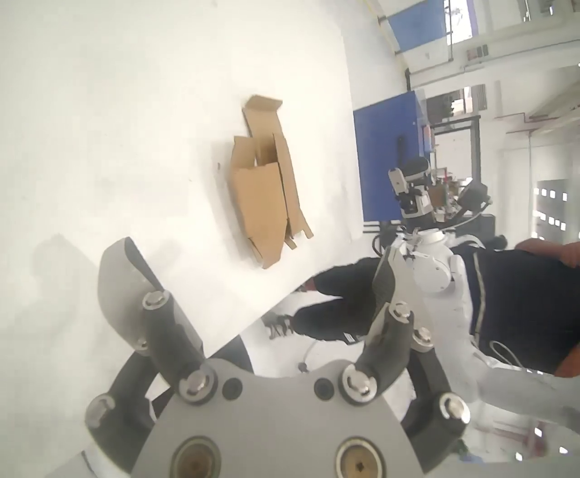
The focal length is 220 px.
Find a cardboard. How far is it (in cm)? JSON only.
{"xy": [263, 178], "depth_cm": 27.0}
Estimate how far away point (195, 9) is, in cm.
22.9
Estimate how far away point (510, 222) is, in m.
5.20
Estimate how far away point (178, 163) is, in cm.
21.8
